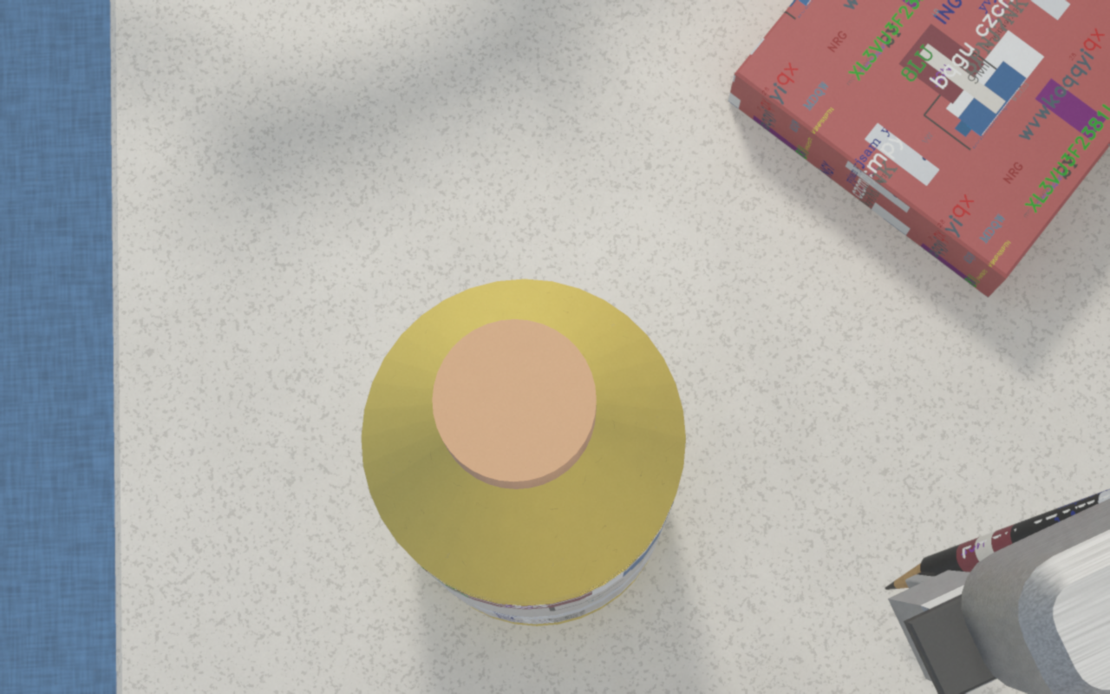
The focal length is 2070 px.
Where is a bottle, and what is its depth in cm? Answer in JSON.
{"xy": [525, 448], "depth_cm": 37.7}
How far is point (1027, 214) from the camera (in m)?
0.54
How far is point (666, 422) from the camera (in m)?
0.42
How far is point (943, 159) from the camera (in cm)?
54.0
